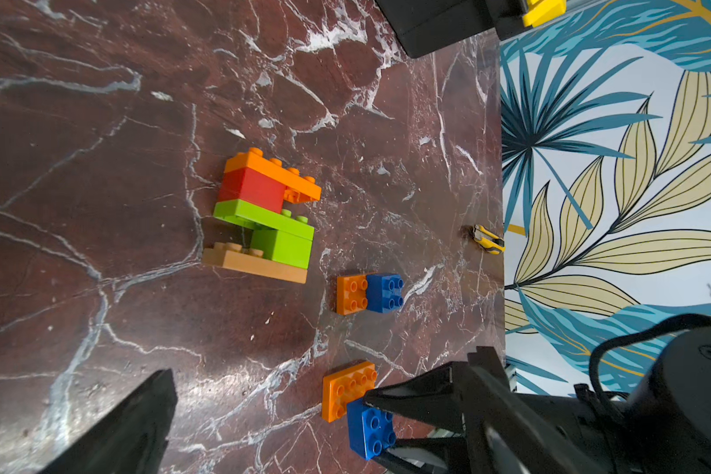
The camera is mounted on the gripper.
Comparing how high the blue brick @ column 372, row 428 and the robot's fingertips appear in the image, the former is lower.
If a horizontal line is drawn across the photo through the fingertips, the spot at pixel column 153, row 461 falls below it.
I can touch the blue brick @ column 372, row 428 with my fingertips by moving 0.042 meters right, 0.149 meters down and 0.068 meters forward.
